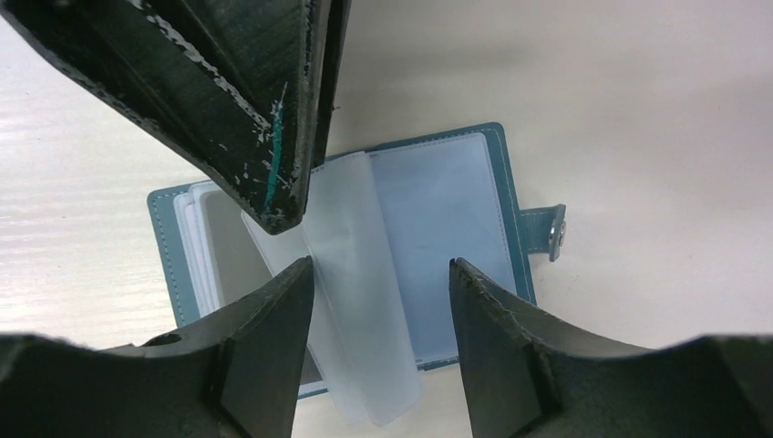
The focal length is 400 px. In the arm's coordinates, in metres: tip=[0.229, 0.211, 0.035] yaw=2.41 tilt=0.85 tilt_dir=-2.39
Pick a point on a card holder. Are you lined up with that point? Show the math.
Card holder: pixel (438, 202)
Going straight down, the gripper lands at: (377, 259)
Offset right in the image ≈ 0.030 m
Offset up in the image ≈ 0.024 m
Image right, in the arm's axes = (cos(yaw), sin(yaw)) = (cos(2.41), sin(2.41)) = (-0.744, 0.668)
Image up, in the arm's axes = (-sin(yaw), cos(yaw)) = (-0.668, -0.744)
Move = offset right × image right + offset up × image up = 0.030 × (-0.744, 0.668) + 0.024 × (-0.668, -0.744) = (-0.038, 0.002) m
Target = tip + move = (0.229, 0.211) + (-0.038, 0.002) = (0.191, 0.213) m
Distance to move = √((-0.038)² + 0.002²) = 0.038 m
Lined up (within 0.02 m)? 0.038 ≥ 0.02, so no
